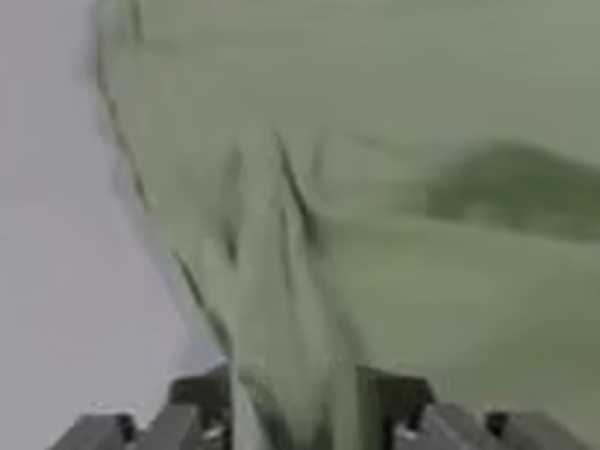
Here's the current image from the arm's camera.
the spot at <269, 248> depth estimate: 30 cm
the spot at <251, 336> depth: 28 cm
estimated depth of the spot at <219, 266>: 30 cm
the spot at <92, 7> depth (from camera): 48 cm
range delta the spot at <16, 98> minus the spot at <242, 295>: 12 cm
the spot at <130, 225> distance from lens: 34 cm
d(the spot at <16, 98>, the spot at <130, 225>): 11 cm
